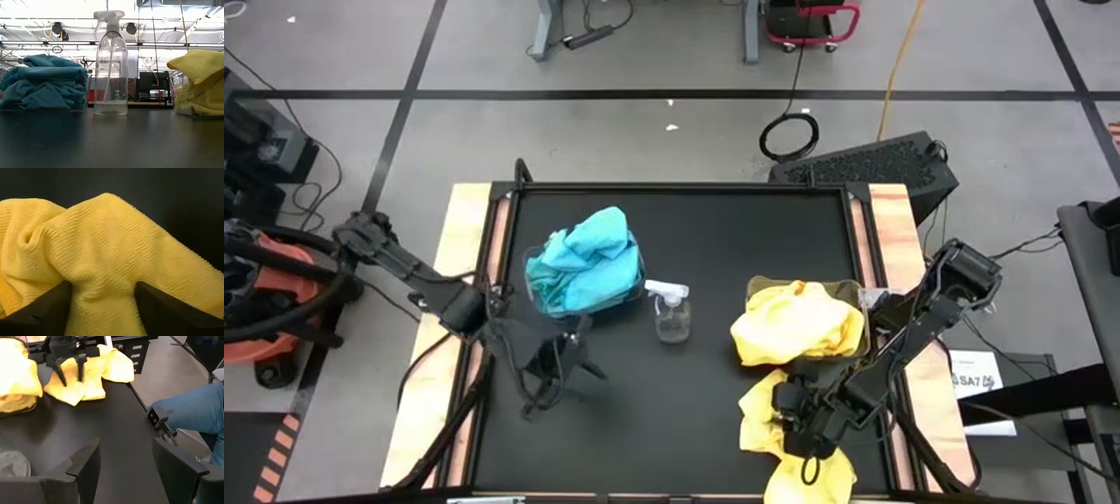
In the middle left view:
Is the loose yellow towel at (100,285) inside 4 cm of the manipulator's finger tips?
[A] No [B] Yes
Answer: B
